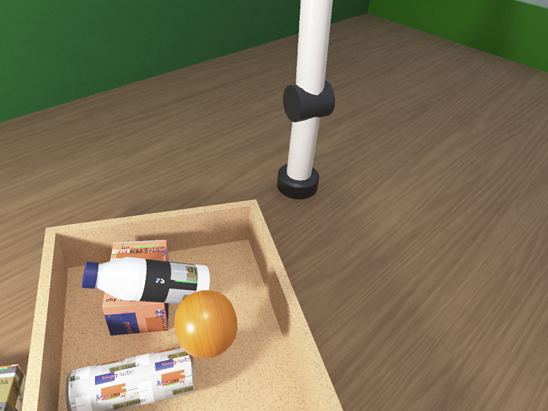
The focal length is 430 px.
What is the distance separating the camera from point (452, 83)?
1258 mm

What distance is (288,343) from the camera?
55.5 cm

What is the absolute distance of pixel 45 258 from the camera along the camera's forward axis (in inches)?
21.92

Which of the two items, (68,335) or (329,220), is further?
(329,220)

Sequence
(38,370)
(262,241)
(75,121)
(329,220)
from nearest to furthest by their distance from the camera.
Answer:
1. (38,370)
2. (262,241)
3. (329,220)
4. (75,121)

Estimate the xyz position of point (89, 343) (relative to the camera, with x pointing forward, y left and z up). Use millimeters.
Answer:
(549, 233, -175)

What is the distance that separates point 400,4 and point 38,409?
1675 millimetres

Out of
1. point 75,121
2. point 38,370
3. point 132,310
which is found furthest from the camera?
point 75,121

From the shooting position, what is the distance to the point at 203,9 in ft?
3.806

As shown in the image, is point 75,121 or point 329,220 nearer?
point 329,220

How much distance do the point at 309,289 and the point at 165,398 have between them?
0.254m

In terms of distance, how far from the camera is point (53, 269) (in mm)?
553

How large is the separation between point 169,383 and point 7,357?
22.0 cm

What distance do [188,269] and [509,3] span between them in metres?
1.390

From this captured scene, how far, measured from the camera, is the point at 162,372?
1.557ft

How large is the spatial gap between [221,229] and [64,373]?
285 mm

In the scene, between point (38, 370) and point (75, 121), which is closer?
point (38, 370)

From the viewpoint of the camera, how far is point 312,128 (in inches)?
28.45

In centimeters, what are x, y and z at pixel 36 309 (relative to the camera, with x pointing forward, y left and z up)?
(49.9, 27.3, -12.0)

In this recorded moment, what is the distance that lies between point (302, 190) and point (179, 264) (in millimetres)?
318

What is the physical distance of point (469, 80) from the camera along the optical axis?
4.220 feet

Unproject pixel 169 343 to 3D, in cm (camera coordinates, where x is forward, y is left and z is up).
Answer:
(55.8, 13.4, -17.7)

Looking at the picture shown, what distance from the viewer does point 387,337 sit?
592 millimetres
